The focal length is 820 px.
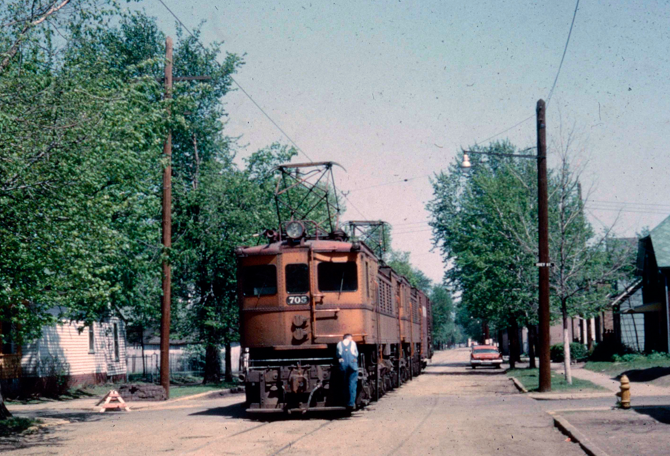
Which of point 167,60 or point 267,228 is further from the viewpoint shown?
point 267,228

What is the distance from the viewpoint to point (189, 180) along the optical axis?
36.4 m

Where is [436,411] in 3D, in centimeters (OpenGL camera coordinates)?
(235, -424, -1883)

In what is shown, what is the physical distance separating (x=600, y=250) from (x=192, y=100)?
18.6 m

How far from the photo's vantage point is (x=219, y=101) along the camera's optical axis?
3810 centimetres

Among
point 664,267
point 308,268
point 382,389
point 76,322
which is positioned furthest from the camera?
point 664,267

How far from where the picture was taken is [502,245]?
124 feet

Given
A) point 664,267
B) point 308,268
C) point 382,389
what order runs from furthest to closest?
point 664,267, point 382,389, point 308,268

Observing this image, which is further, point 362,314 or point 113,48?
point 113,48

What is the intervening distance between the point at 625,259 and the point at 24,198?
24.6m

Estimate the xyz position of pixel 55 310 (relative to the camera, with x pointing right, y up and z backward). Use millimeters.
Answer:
(-11563, -3397, -33669)

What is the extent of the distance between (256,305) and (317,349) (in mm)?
1708

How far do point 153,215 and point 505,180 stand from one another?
1790cm

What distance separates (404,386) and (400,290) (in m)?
4.32

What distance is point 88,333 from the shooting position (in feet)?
121

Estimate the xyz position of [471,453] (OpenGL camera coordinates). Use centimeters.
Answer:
(197, -326, -1182)

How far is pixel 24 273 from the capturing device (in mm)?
14963

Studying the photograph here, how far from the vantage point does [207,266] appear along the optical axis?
33.3 m

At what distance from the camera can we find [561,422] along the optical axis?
14916 mm

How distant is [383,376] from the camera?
23529mm

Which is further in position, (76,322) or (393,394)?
(76,322)

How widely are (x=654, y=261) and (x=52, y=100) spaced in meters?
39.5

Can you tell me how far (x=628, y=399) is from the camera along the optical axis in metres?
17.9
